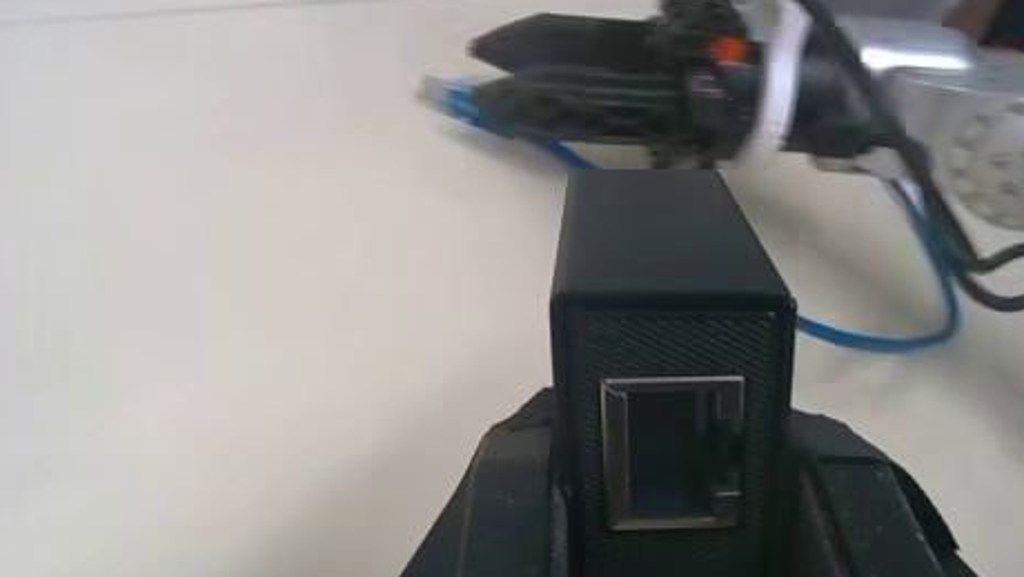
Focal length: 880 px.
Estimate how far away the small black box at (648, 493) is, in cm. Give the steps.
Actual size: about 1.9 cm
Edges: (564, 493), (782, 493)
Apparent size = 782 - 564 = 218 px
Distance from the camera = focal length * actual size / apparent size = 880 * 1.9 / 218 = 7.7 cm
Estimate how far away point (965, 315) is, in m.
0.463
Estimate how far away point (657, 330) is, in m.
0.073
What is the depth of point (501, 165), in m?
0.369
